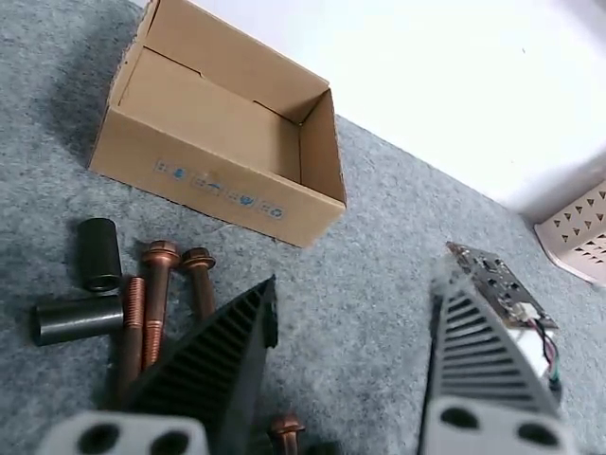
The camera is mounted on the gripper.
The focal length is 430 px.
Relative to the camera, the spot at (262, 217) sits at a depth of 28.1 cm.
Relative to the camera, the spot at (561, 125) sits at a depth of 51.0 cm.
Relative to the camera, the spot at (78, 265) sits at a depth of 21.1 cm.
